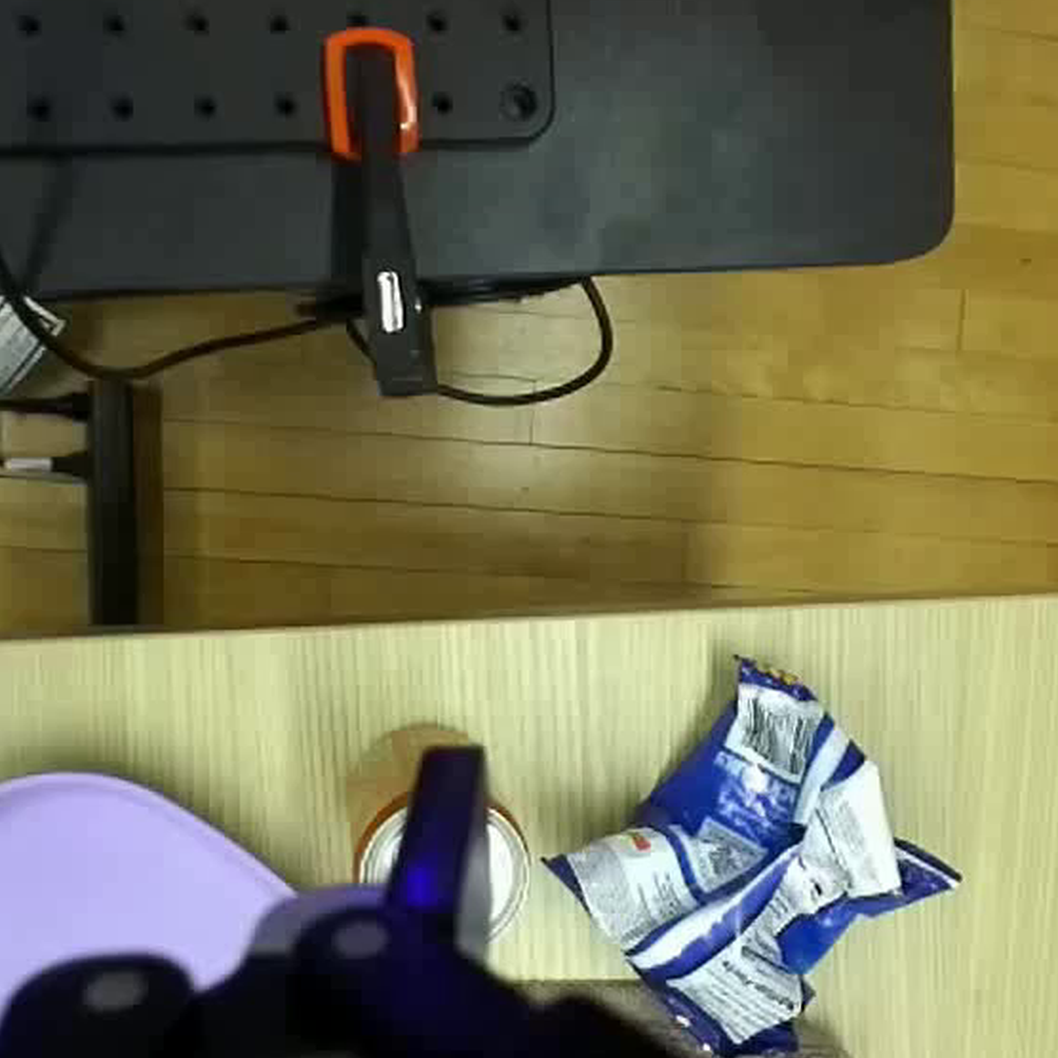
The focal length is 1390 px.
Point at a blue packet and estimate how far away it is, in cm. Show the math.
Position in the image: (771, 864)
Edge pixels: (633, 973), (866, 755)
Apparent span = √((866 − 633)² + (973 − 755)²) = 319 px
Real span ≈ 12.1 cm
Distance from the camera = focal length × real span ÷ apparent span = 1390 × 12.1 ÷ 319 = 52.7 cm
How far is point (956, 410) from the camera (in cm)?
133.3
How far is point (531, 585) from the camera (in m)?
1.273
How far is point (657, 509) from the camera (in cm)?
128.5
